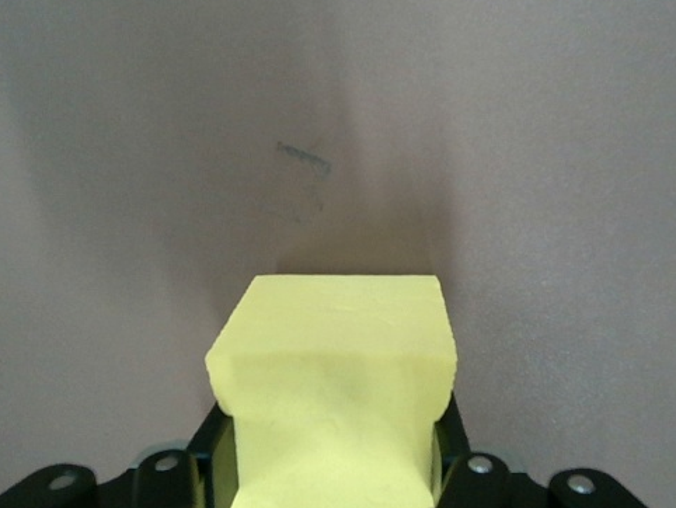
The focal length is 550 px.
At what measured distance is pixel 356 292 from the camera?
6.77 inches

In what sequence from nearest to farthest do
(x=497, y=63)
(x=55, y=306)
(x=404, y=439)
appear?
(x=404, y=439) < (x=497, y=63) < (x=55, y=306)

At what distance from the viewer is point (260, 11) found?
6.95 inches

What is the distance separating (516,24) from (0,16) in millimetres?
173

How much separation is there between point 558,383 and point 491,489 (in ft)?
0.31

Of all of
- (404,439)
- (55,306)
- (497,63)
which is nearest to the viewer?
(404,439)

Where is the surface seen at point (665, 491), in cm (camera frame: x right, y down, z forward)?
(12.1, 8.8, 19.5)

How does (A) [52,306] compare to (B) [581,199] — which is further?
(A) [52,306]

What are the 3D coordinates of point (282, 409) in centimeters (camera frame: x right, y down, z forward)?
(-1.4, 3.9, 14.1)

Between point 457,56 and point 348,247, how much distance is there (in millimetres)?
73

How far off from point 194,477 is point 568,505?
74 mm

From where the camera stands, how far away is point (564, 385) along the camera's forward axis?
0.19 m

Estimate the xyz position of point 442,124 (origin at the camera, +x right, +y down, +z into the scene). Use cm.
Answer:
(3.5, -4.3, 17.7)

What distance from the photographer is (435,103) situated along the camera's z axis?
0.18 meters

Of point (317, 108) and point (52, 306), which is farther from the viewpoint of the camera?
point (52, 306)

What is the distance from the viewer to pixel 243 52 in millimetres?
180

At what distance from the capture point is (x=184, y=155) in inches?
7.50

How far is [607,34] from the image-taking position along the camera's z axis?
0.537 feet

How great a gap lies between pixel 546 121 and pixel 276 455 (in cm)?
13.0

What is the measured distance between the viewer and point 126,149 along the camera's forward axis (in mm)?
193

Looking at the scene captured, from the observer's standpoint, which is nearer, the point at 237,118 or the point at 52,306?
the point at 237,118

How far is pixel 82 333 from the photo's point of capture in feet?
0.69
